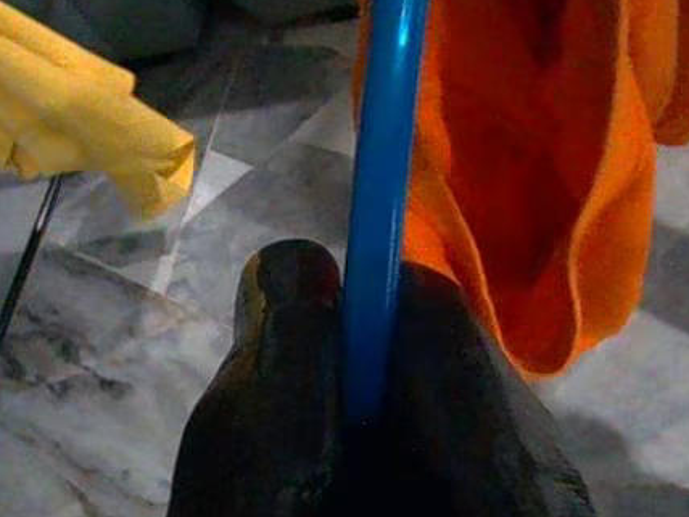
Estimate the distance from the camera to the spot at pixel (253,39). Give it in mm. 1051
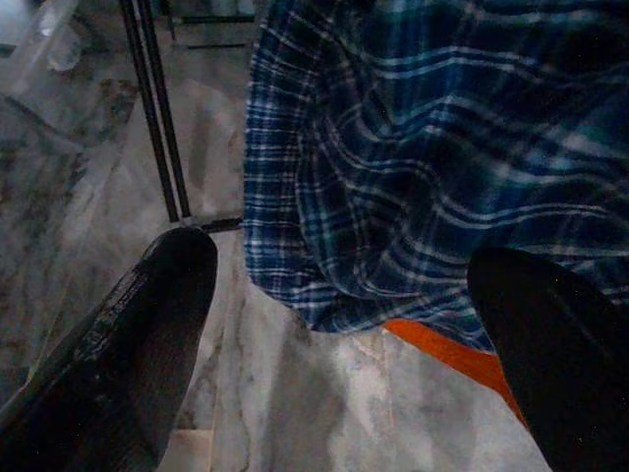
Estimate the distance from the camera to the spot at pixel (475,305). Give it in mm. 97
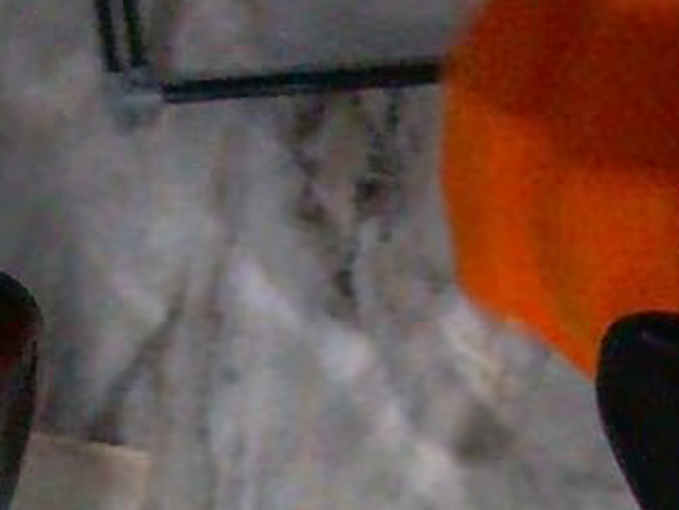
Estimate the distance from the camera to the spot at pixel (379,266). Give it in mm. 786
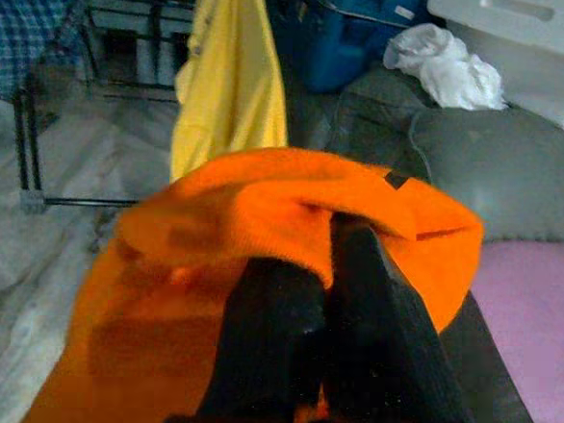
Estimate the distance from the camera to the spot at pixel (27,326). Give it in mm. 786
